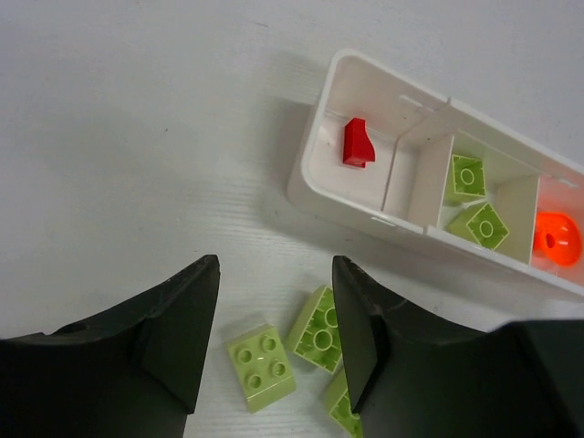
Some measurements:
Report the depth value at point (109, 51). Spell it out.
Twenty-three centimetres.
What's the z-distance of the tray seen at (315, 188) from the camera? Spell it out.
Twenty centimetres.
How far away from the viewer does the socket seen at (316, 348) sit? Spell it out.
No socket in this image.
